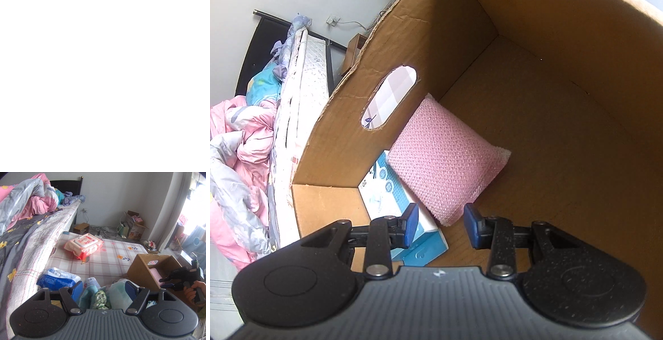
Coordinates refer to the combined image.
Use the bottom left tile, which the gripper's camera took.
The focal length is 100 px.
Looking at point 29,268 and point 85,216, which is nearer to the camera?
point 29,268

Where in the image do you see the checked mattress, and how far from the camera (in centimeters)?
[107, 262], 46.5 centimeters

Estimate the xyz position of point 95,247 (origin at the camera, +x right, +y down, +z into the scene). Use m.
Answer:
(-0.043, -0.060, 0.478)

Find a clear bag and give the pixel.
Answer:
(118, 291)

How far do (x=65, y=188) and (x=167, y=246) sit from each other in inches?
93.31

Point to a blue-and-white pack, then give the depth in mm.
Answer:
(58, 279), 276 mm

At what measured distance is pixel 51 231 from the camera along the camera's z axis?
46.8cm

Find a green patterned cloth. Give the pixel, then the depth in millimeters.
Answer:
(101, 297), 229 millimeters

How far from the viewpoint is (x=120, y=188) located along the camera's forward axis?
56.26 inches

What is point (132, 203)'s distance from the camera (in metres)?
1.652

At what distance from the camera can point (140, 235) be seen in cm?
178.2

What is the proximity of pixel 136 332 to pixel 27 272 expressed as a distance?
0.335 m

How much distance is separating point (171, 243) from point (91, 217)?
2.136 meters

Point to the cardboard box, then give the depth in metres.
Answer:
(140,267), 0.344 metres

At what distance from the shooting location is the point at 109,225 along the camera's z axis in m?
1.952

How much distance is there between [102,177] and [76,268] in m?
1.736

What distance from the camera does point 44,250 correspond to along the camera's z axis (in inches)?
13.57

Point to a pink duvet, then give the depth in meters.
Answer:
(38, 204), 0.610 meters

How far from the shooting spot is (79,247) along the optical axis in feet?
1.365

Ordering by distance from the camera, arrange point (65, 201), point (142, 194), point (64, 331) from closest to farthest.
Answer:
point (64, 331)
point (65, 201)
point (142, 194)

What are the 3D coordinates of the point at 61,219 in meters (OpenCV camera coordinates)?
(-0.321, -0.303, 0.631)

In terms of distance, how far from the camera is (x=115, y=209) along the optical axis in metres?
1.727

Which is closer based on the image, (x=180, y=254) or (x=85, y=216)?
(x=180, y=254)
